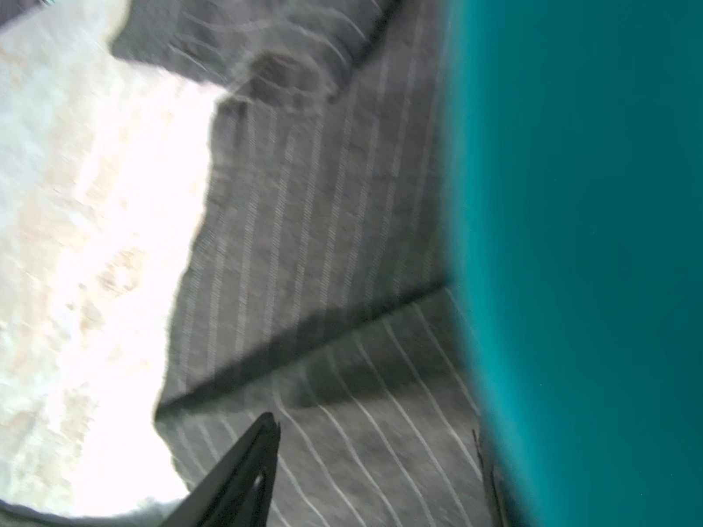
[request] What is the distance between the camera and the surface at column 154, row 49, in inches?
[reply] Close to 7.3 inches.
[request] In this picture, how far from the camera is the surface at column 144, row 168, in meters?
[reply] I'd say 0.186 meters.
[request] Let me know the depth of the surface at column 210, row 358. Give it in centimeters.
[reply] The camera is 15.9 centimeters from the surface at column 210, row 358.
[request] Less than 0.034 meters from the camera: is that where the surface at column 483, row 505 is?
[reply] no
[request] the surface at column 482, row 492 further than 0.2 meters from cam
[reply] no
